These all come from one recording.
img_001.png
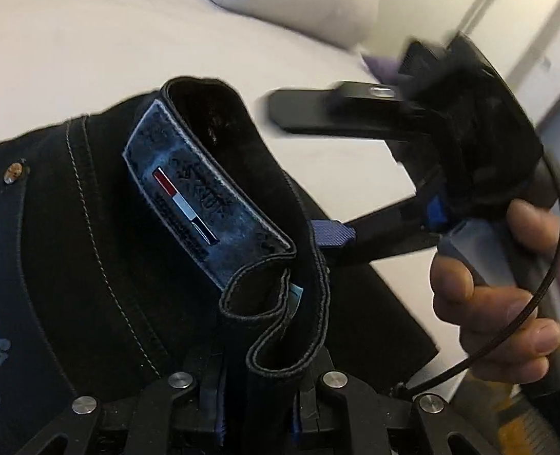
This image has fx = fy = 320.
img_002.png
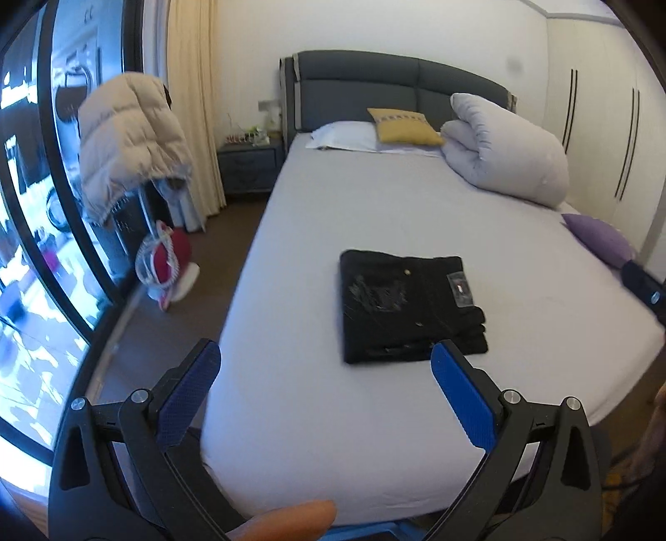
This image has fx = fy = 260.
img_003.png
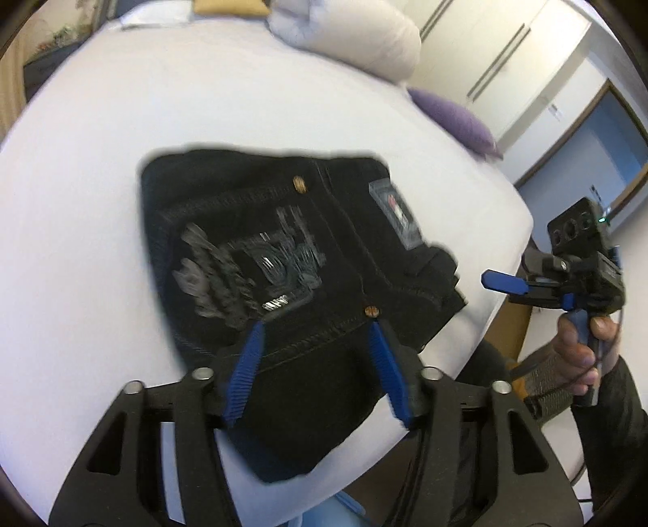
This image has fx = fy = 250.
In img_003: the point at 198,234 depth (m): 0.15
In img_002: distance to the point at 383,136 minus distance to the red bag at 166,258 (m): 0.22
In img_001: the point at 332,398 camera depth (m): 0.07
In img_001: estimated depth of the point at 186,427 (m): 0.06
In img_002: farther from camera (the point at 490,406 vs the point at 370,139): point at 370,139
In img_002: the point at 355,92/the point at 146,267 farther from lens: point at 355,92
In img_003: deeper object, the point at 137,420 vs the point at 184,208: point at 184,208
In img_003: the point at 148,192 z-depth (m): 0.16
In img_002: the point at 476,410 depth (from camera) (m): 0.07
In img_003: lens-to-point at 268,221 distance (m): 0.18
